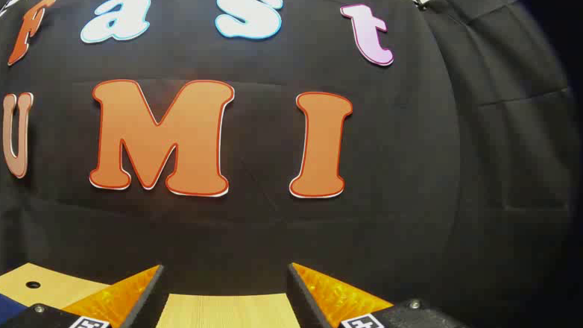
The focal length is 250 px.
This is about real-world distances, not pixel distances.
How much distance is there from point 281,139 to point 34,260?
962mm

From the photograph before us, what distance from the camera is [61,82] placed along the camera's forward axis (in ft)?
1.273

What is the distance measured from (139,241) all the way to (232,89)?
516 mm

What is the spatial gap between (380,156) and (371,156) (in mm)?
38

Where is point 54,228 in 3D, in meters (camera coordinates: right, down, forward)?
(-0.664, 0.227, 0.408)

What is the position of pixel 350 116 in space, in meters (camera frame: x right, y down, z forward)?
(0.176, -0.151, 0.669)

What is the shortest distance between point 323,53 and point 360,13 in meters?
0.304

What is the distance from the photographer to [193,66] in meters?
0.510

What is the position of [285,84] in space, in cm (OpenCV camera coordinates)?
(-0.7, -23.4, 59.5)

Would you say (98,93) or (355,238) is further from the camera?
(355,238)

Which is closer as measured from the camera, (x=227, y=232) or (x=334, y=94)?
(x=227, y=232)

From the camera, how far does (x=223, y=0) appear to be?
1.730 feet

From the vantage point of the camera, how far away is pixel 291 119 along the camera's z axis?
605mm

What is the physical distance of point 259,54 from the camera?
569mm

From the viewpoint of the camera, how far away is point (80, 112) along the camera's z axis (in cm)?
41.4

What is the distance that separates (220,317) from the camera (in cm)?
49.8

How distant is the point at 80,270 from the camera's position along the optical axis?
0.456 metres

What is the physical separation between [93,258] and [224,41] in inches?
31.85

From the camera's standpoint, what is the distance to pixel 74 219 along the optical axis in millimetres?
432

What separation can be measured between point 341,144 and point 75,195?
0.752 m

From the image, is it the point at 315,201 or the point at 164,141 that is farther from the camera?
the point at 315,201
